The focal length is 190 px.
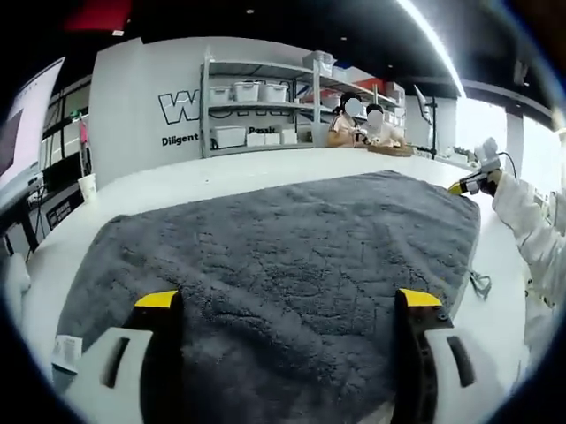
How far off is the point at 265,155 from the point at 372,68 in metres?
4.547

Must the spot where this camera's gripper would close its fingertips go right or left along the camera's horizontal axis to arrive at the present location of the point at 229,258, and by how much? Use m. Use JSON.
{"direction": "left", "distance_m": 0.046}

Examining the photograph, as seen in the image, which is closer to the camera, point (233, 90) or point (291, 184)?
point (291, 184)

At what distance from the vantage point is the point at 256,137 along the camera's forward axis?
2.260 metres

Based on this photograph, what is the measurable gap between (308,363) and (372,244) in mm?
130

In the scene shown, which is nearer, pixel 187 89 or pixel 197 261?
pixel 197 261

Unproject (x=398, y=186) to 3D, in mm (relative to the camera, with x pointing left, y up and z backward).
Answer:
(-247, 56, -360)

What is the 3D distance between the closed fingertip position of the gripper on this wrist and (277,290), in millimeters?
7

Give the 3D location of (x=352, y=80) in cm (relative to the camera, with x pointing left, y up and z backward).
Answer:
(-150.9, 303.3, -334.9)

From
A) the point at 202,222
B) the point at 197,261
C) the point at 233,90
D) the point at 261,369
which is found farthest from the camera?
the point at 233,90

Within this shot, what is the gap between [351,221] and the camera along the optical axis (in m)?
0.213

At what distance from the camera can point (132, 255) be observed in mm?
139

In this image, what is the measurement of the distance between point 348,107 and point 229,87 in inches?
55.99

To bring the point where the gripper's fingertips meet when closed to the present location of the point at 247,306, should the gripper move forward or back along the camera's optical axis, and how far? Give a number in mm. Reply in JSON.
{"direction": "back", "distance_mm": 20}

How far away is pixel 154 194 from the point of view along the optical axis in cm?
34.2

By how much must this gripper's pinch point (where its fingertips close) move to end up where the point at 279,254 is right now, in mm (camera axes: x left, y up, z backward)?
(4, 14, -33)

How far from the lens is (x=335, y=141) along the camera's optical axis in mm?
1563

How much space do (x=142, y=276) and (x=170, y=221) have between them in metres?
0.112

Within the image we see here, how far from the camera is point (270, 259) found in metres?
0.152

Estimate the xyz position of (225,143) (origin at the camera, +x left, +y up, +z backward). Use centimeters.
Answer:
(77.0, 86.4, -216.2)

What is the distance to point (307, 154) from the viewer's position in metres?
0.899

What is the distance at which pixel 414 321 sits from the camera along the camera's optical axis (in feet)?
0.212

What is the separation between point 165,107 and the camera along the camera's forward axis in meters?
1.843

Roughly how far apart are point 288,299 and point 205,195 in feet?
0.877

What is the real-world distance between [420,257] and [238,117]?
112.48 inches

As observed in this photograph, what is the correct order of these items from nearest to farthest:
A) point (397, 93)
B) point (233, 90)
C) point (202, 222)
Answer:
1. point (202, 222)
2. point (233, 90)
3. point (397, 93)
